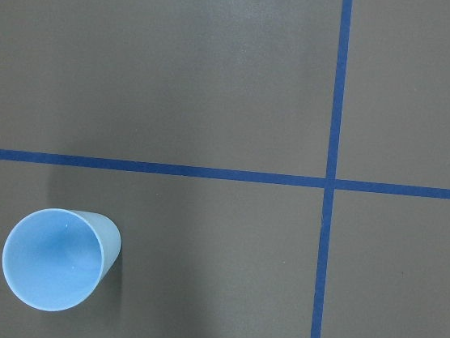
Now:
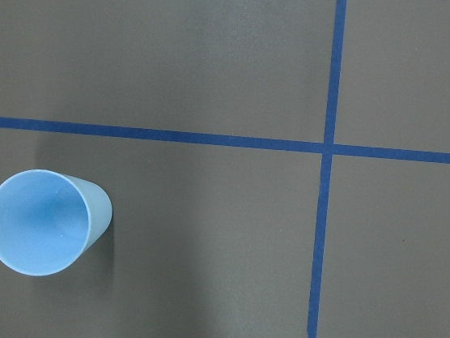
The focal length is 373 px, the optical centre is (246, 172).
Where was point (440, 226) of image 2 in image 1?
[438, 259]
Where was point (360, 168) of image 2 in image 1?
[361, 202]
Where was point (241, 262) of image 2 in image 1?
[245, 292]
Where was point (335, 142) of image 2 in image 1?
[337, 177]
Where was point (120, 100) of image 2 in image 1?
[131, 135]
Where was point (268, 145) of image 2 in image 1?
[272, 180]
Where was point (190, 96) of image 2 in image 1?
[198, 132]
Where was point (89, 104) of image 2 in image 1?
[101, 140]
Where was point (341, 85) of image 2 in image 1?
[343, 123]
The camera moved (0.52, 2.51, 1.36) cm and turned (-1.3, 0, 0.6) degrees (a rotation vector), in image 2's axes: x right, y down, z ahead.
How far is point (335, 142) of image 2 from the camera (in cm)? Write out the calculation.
In image 1: (337, 177)
Lens distortion: small
Without the rotation = (337, 177) rotated by (1.3, 0, -0.6) degrees = (337, 168)
Disparity in y = 168 - 142 = 26 px
Pixels from centre = 168 - 172 = -4 px
Depth = (focal length × move down - pixels from centre × move ahead) / disparity = (373 × 2.51 - (-4) × 1.36) / 26 = (936.23 - (-5.44)) / 26 = 941.67 / 26 = 36.2 cm
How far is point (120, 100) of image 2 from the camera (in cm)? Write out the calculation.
In image 1: (131, 135)
Lens distortion: small
Without the rotation = (131, 135) rotated by (1.3, 0, -0.6) degrees = (130, 128)
Disparity in y = 128 - 100 = 28 px
Pixels from centre = 128 - 172 = -44 px
Depth = (focal length × move down - pixels from centre × move ahead) / disparity = (373 × 2.51 - (-44) × 1.36) / 28 = (936.23 - (-59.84)) / 28 = 996.07 / 28 = 35.6 cm
